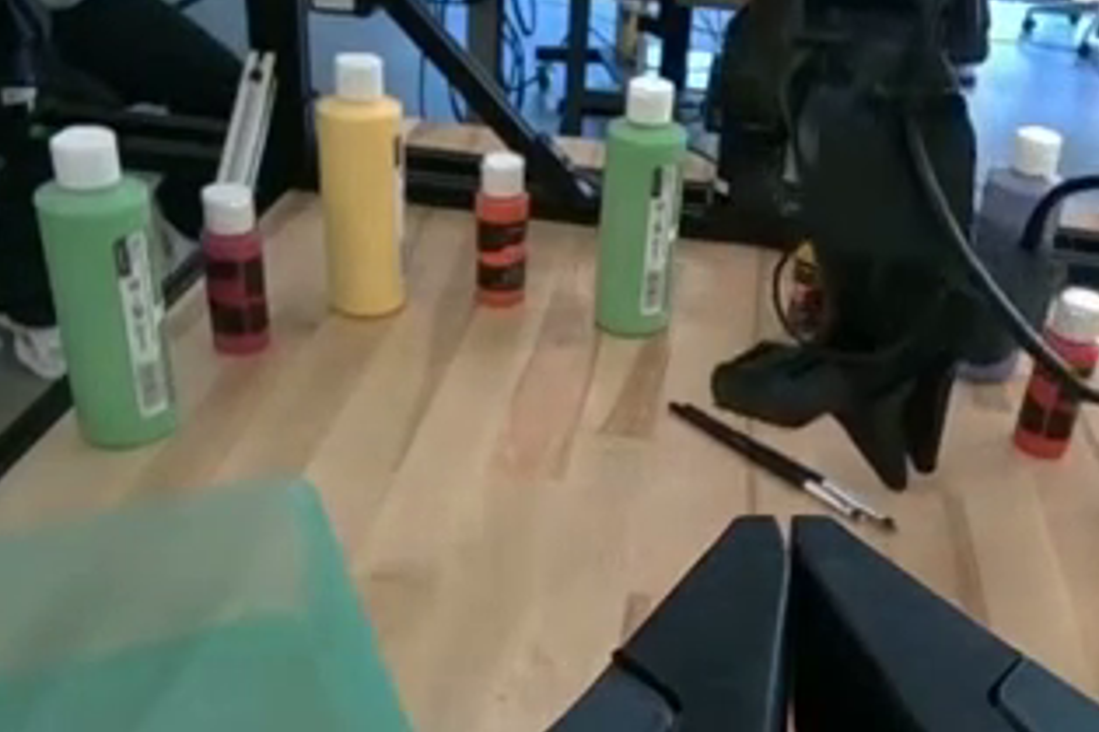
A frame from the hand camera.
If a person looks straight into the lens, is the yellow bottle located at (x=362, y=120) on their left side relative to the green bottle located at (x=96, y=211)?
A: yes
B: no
A
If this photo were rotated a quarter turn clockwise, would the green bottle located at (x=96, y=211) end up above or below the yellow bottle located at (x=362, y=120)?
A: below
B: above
B
